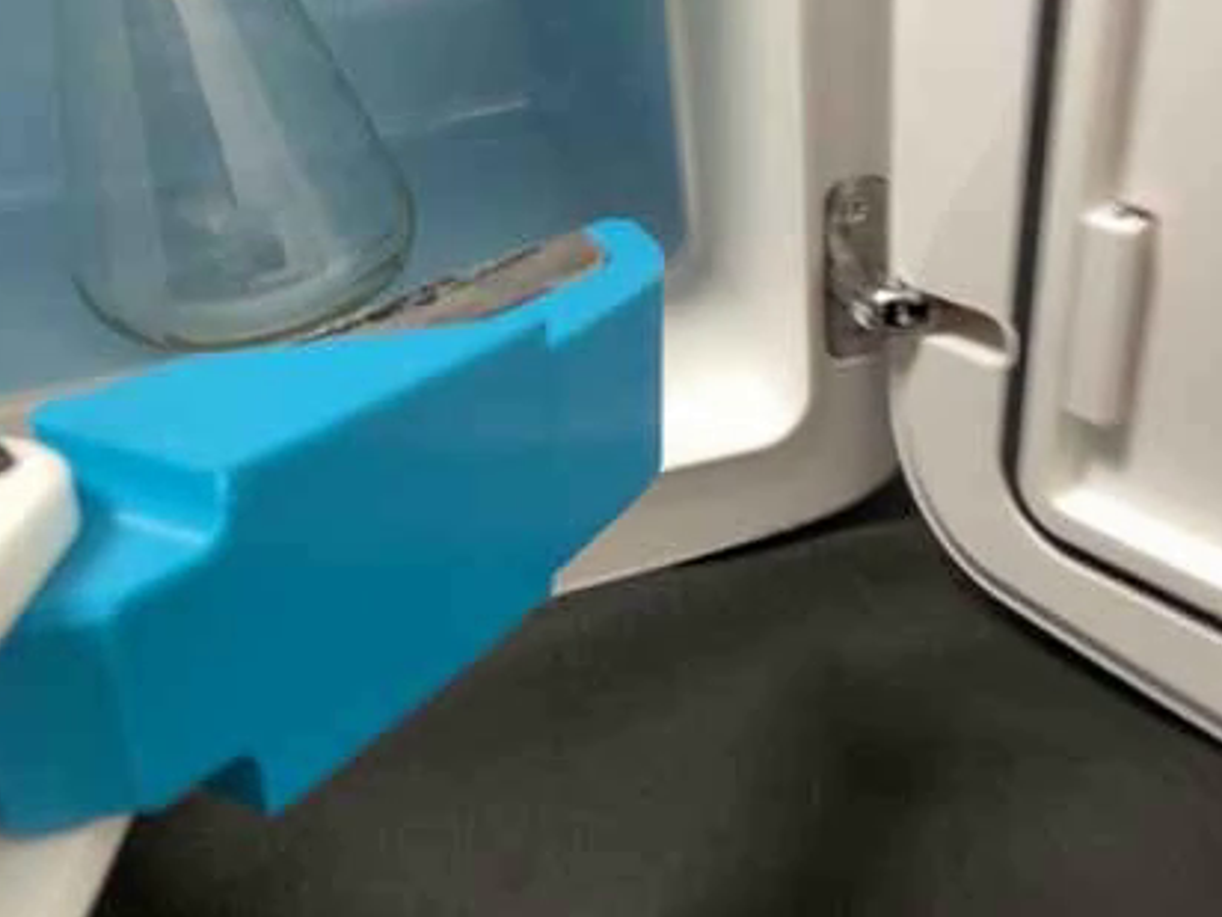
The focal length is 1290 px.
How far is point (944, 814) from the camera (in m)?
0.215
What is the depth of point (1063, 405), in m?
0.208
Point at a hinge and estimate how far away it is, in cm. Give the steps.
Position in the image: (870, 304)
Opposite edges: (876, 175), (884, 335)
Span in the image = √((884 − 876)² + (335 − 175)²) = 160 px
Actual span ≈ 2.7 cm
Distance from the camera = focal length × actual span ÷ span in the image = 1290 × 2.7 ÷ 160 = 21.8 cm
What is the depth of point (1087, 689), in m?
0.232
